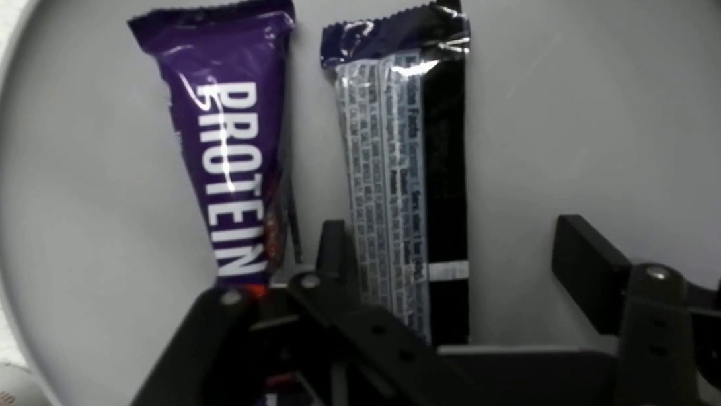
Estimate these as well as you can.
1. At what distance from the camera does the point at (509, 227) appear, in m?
About 0.169 metres.
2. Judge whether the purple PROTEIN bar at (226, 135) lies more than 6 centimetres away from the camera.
yes
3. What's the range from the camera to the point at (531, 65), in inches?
That's 6.1 inches.
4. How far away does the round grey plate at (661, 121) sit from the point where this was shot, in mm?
It's about 156 millimetres away.
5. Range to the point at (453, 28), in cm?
14.8 centimetres, roughly.
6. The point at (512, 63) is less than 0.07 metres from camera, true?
no
